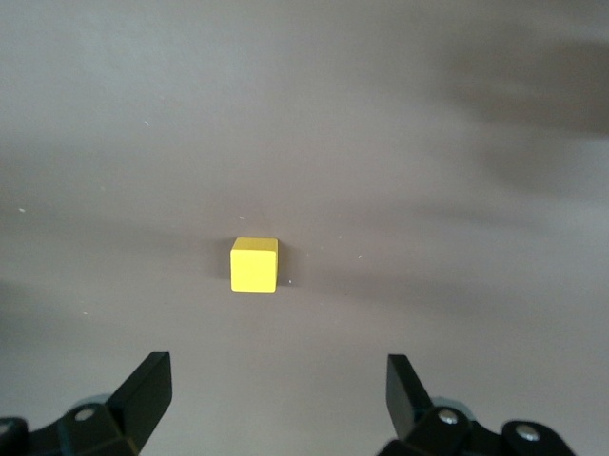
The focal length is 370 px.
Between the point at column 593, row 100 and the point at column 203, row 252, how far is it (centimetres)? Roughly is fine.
48 centimeters
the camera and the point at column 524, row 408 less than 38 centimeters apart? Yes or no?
No
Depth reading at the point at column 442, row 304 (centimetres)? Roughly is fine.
47 centimeters
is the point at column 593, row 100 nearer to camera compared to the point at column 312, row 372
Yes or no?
Yes
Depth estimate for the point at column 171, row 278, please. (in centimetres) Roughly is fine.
46 centimeters
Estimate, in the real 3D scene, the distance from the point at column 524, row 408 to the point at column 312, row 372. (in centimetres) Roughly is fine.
31 centimeters
